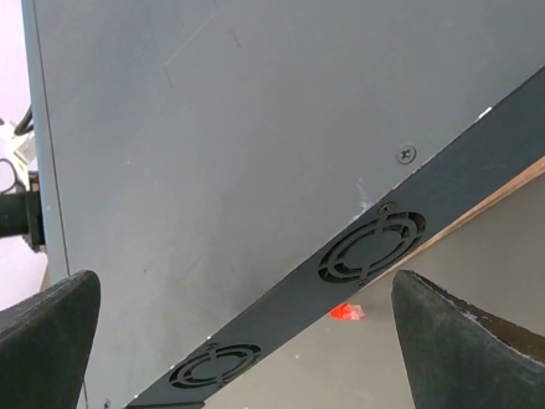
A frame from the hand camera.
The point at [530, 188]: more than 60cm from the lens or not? Nope
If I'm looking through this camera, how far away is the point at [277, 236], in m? 0.15m
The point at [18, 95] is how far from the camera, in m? 0.89m
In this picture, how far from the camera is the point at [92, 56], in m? 0.28m
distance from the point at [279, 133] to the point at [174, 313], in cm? 8cm
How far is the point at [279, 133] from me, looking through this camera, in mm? 163mm
